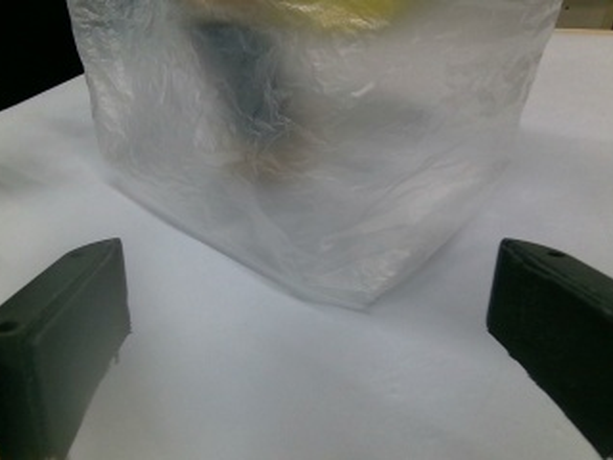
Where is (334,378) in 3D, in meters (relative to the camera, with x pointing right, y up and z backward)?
(0.012, -0.064, -0.180)

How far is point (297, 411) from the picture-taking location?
17.2 centimetres

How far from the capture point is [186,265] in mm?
244

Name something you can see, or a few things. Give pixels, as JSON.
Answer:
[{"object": "bag", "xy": [315, 135]}]

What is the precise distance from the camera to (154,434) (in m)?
0.17

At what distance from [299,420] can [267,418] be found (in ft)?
0.04

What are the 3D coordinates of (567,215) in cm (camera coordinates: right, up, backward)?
(13.8, 0.8, -23.2)

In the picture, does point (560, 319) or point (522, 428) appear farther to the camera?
point (522, 428)

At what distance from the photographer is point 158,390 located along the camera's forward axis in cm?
18.6

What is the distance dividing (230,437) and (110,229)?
180 mm

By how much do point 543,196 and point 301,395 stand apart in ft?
0.57

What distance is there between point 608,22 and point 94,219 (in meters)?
1.52

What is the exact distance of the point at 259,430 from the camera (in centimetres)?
16.8

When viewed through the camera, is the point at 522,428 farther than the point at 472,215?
No

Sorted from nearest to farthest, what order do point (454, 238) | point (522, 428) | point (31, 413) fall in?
point (31, 413) → point (522, 428) → point (454, 238)

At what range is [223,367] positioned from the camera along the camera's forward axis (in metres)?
0.19

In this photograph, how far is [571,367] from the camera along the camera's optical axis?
7.7cm

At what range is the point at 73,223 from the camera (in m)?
0.29
